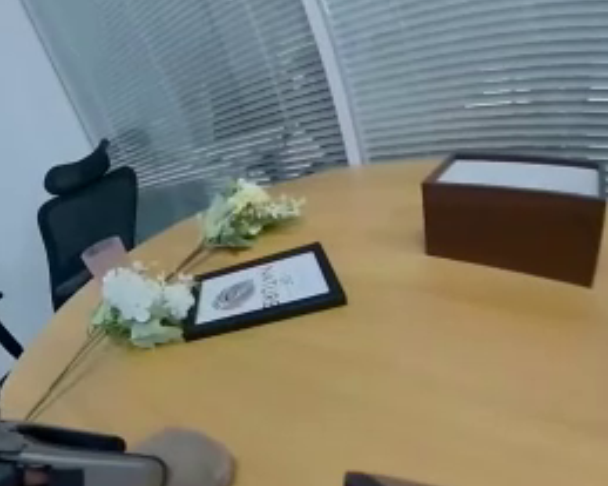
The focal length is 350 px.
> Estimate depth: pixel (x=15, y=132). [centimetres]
112.0 cm, roughly.
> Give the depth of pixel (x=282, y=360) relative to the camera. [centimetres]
35.4 cm, roughly.
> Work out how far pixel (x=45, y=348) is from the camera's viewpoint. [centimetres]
45.7 cm.
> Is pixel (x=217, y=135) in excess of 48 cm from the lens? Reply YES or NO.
YES
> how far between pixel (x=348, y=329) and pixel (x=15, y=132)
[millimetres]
They're about 1508 mm apart.
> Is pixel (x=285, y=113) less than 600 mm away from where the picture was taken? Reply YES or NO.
NO
